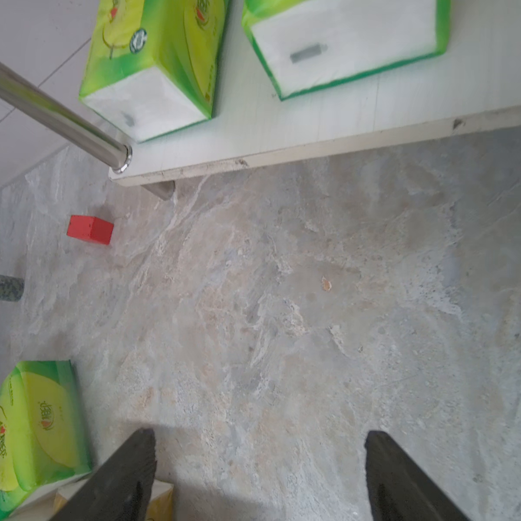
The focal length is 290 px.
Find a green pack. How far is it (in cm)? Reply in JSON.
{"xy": [147, 85], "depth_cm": 21.6}
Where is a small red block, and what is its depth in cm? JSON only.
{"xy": [90, 229], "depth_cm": 38.9}
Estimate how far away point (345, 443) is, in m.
0.216
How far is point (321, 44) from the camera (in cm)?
16.9
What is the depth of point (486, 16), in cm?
15.9
